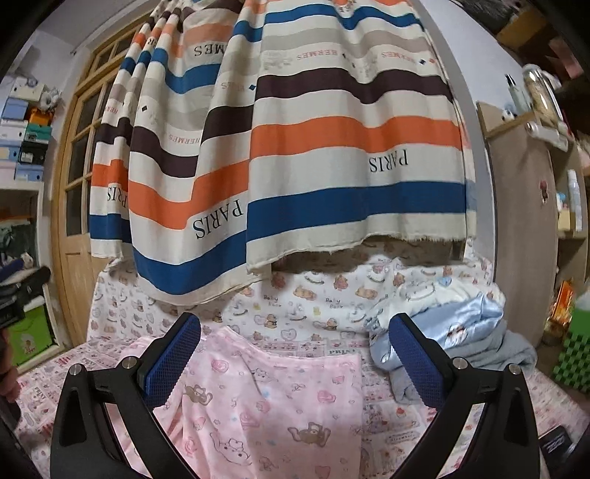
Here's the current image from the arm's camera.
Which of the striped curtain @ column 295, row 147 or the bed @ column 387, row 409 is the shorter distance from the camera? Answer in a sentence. Looking at the striped curtain @ column 295, row 147 and the bed @ column 387, row 409, what sits nearer the lens is the bed.
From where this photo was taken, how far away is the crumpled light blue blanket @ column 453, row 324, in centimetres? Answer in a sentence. The crumpled light blue blanket @ column 453, row 324 is at a depth of 23.6 centimetres.
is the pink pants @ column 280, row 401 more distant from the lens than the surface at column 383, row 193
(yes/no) no
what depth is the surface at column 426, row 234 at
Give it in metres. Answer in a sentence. The surface at column 426, row 234 lies at roughly 0.383 metres from the camera.
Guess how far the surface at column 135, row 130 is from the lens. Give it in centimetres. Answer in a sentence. The surface at column 135, row 130 appears at a camera distance of 37.6 centimetres.
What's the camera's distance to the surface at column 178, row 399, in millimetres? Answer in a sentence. The surface at column 178, row 399 lies at roughly 236 millimetres from the camera.
